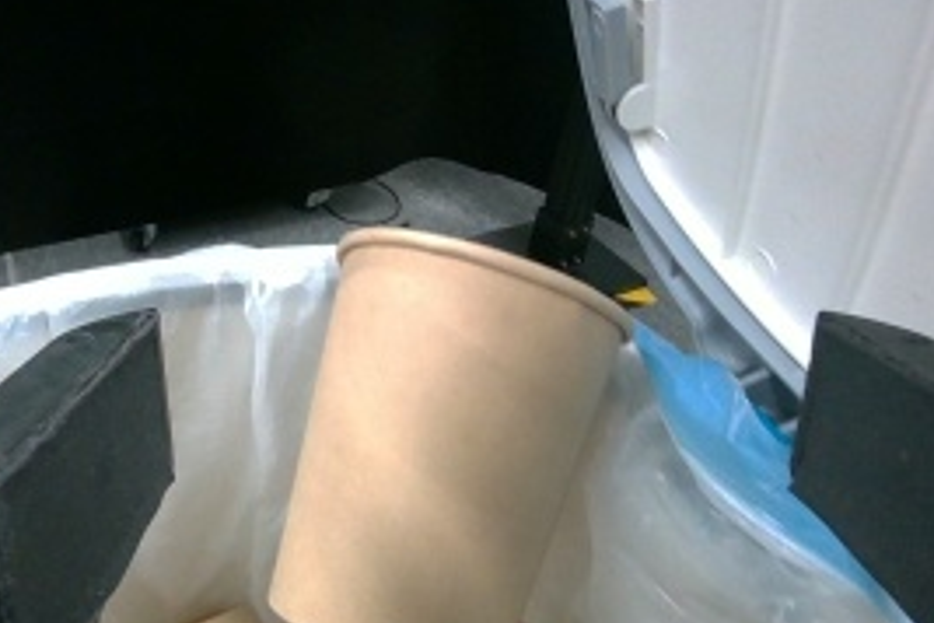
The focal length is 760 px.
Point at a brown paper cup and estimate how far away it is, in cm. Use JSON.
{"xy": [470, 348], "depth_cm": 15.0}
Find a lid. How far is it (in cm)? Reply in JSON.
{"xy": [865, 43], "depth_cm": 12.2}
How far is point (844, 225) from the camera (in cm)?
14.0
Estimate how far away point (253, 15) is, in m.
1.33
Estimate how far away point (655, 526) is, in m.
0.17
